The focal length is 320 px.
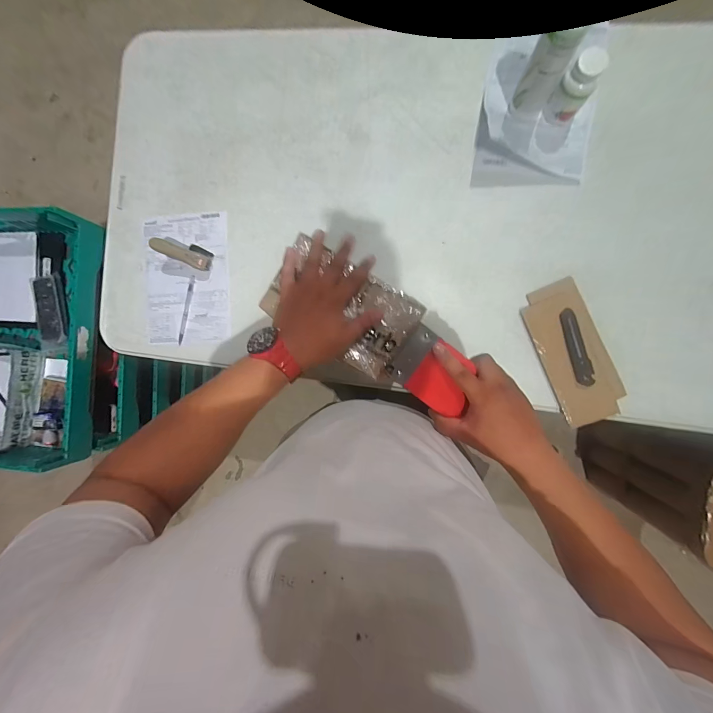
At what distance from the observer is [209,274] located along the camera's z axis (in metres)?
0.73

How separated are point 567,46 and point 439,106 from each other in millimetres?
238

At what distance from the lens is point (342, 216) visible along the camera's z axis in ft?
2.29

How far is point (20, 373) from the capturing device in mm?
733

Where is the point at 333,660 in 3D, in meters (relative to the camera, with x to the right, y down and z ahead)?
(-0.010, 0.139, 0.147)

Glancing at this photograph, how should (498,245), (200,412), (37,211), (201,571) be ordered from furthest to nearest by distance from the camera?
1. (37,211)
2. (498,245)
3. (200,412)
4. (201,571)

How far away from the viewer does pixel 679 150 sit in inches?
25.17

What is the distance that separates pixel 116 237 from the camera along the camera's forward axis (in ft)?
2.51

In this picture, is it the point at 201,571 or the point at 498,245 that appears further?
the point at 498,245

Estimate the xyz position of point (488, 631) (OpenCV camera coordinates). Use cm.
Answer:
(6.9, 14.4, 16.9)

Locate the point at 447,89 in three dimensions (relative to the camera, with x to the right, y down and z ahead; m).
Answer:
(0.190, -0.558, 0.672)

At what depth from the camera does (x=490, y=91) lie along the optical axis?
65.2 cm

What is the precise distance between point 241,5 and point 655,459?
94.35 inches

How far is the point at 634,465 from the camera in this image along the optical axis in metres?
1.07

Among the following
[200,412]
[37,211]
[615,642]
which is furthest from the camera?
[37,211]

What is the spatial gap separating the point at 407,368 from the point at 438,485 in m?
0.15

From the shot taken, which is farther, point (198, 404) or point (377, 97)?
point (377, 97)

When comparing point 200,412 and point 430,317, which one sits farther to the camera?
point 430,317

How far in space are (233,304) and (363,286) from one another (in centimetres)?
41.6

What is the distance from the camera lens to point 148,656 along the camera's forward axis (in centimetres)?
13.8

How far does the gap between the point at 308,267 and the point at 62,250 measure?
0.76 meters

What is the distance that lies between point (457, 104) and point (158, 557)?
862 mm

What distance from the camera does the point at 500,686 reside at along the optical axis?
0.15 meters
